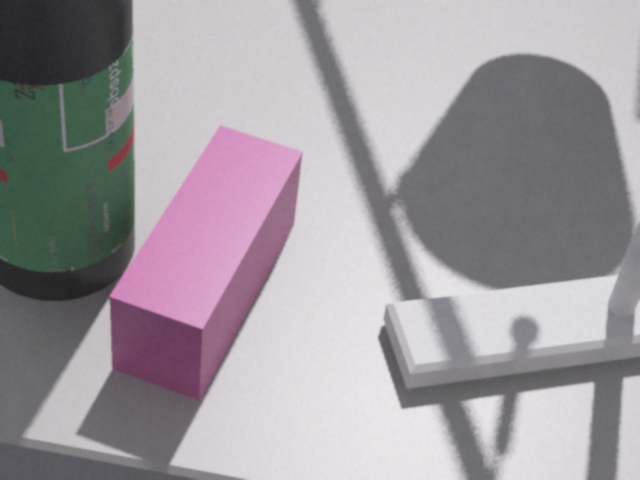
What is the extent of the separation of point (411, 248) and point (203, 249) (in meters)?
0.092

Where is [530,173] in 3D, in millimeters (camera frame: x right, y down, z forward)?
(82, -26, 515)

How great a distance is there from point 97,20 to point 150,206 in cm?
12.0

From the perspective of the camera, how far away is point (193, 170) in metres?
0.447

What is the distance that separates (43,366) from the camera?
0.430 meters

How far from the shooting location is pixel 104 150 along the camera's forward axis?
1.345 ft

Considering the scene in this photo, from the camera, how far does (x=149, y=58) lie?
0.540 meters

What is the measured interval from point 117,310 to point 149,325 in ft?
0.036

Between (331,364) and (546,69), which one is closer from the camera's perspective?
(331,364)

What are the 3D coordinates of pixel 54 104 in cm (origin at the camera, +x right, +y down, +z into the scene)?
(-7.7, -3.9, 38.6)

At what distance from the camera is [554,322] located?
0.448 metres

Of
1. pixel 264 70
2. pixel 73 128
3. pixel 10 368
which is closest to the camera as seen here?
pixel 73 128

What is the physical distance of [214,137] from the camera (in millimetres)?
459

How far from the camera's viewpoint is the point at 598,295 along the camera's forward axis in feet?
1.504

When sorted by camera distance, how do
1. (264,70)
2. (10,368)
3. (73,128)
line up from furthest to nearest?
(264,70), (10,368), (73,128)

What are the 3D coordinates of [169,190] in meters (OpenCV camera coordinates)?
(-0.055, -0.018, 0.490)

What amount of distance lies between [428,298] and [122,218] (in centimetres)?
11.0

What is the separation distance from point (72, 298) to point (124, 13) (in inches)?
4.38

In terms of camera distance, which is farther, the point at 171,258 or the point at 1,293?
the point at 1,293

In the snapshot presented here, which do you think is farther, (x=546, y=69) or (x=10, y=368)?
(x=546, y=69)

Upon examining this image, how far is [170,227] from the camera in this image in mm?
428

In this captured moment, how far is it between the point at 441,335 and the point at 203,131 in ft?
0.442

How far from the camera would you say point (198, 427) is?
42.0 cm
